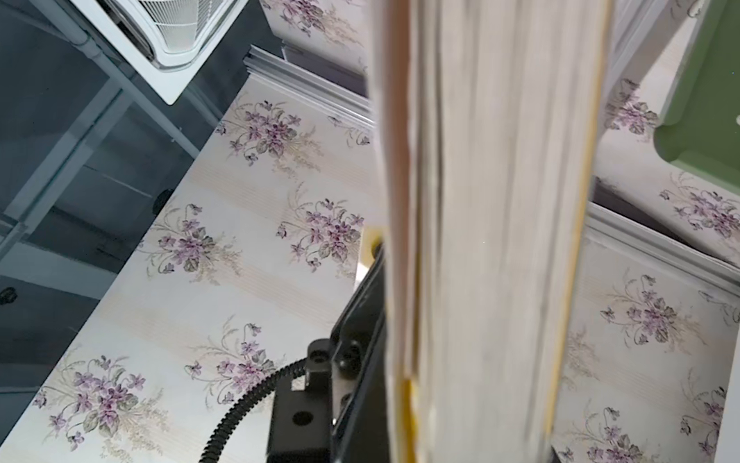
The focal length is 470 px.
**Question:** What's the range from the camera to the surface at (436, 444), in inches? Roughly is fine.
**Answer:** 3 in

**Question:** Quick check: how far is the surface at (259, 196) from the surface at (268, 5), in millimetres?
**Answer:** 311 mm

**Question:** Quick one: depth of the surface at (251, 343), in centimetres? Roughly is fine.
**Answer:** 79 cm

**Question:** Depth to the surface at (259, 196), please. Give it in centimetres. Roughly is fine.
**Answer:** 85 cm

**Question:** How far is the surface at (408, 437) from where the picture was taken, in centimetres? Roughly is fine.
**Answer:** 7 cm

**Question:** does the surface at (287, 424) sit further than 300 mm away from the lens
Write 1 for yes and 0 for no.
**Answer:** 0

